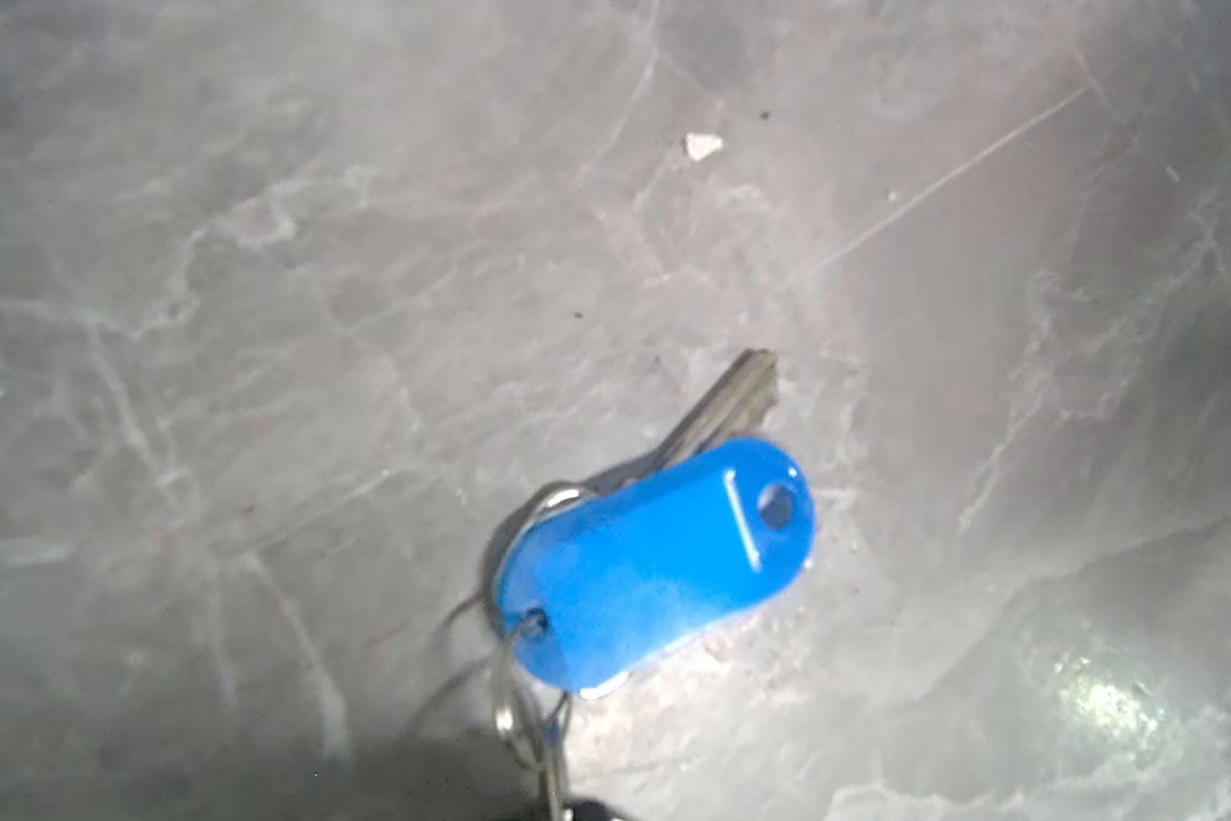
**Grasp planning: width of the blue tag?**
2.1 cm

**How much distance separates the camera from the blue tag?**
10.2 cm

